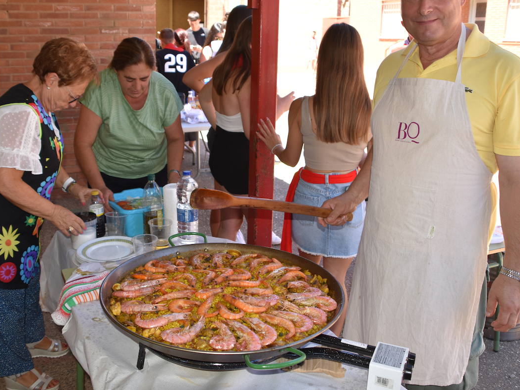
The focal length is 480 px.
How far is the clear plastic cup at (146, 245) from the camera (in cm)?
229.3
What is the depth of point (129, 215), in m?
2.637
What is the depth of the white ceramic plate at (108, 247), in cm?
232.6
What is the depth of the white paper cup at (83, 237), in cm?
246.9
